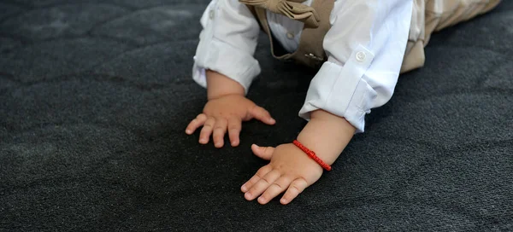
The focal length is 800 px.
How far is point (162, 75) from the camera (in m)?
0.996
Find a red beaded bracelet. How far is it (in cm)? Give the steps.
Location: (312, 155)
Opposite edges: (294, 141), (330, 170)
Span in pixels = sqrt((330 - 294)**2 + (170 - 141)**2) = 46 px
Physical span ~ 4.6 cm
Distance = focal length * physical span / span in pixels = 800 * 4.6 / 46 = 80.0 cm
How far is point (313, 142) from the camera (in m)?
0.810
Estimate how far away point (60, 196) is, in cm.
79.9
